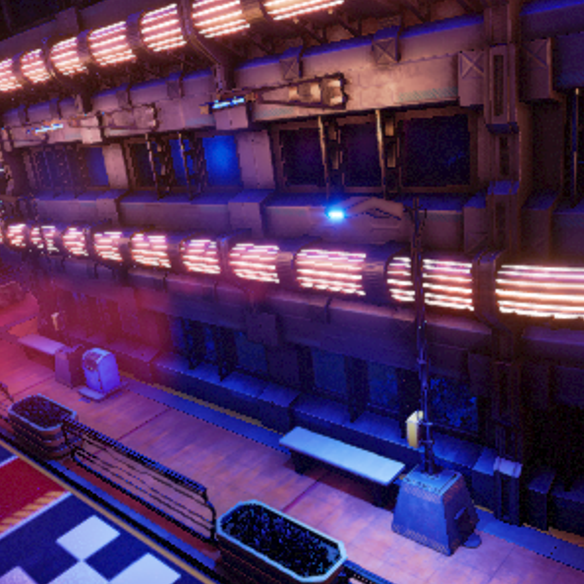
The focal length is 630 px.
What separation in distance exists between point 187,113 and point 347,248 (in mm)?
4754

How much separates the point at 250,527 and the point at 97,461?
5.35 metres

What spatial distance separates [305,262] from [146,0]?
21.9 ft

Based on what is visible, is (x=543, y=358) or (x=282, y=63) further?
(x=282, y=63)

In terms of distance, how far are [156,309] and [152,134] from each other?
4638mm

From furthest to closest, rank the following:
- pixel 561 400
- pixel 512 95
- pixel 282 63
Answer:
pixel 282 63 → pixel 561 400 → pixel 512 95

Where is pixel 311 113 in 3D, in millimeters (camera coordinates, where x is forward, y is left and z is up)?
(11518, -237, 3202)

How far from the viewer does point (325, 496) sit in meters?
12.6

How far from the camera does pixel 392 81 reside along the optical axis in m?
10.4

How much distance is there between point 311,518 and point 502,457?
3470mm

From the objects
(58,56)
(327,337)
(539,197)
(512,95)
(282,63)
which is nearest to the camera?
(512,95)

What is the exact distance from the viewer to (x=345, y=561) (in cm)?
925

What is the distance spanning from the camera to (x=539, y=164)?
32.9 feet

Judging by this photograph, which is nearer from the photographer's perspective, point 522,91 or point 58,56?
point 522,91

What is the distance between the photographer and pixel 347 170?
40.2 feet

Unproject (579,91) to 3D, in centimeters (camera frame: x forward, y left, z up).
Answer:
(924, -364, 266)

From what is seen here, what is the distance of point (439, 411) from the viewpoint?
512 inches

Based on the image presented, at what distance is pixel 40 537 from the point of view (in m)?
12.1

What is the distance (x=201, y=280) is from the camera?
15.1m

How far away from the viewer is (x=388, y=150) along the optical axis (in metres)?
11.4

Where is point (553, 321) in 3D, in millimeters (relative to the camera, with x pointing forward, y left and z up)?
(10137, -3655, -426)

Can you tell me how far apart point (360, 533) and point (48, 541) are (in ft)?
20.0

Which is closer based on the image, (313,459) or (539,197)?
(539,197)
